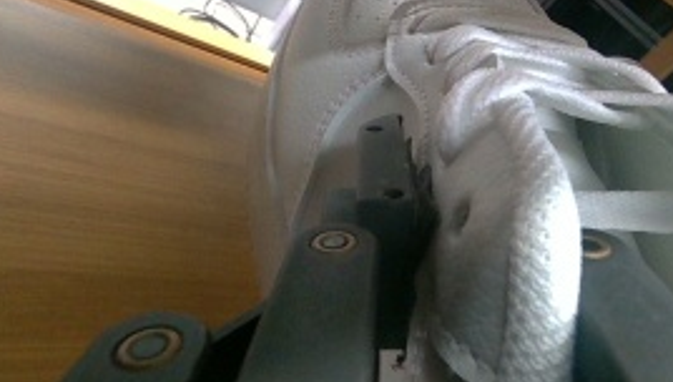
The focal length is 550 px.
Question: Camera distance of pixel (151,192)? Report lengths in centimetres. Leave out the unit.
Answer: 19.8

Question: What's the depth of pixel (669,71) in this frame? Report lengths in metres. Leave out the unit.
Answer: 0.370

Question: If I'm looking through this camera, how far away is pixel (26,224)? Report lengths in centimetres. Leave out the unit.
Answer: 16.3

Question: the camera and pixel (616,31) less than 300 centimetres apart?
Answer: Yes.

